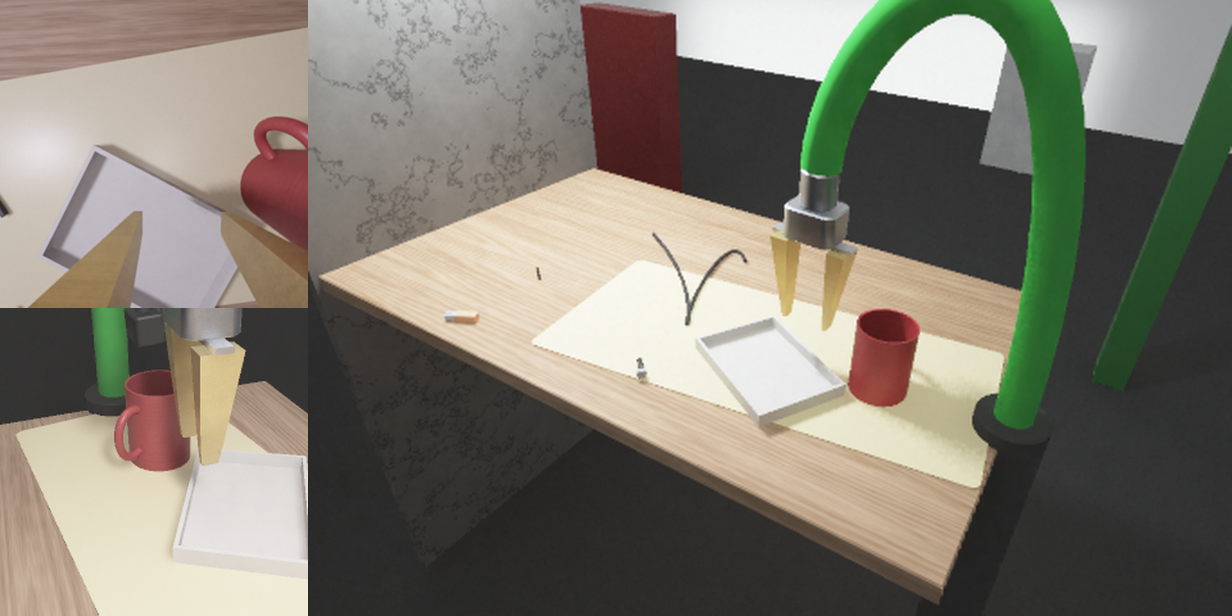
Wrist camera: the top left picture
> For this image, determine the depth of the tray at (170, 237).
Its depth is about 18.9 cm.
> Camera-to-spot at (92, 159) range?
Around 17.9 cm.
> Camera distance of the spot at (48, 271)?
The camera is 20.1 cm from the spot at (48, 271).
> Along the viewing direction, how far away is the spot at (307, 10)?
17.5 cm or so.
> What depth would a depth sensor at the camera report for the spot at (75, 109)?
Estimated at 19.0 cm.
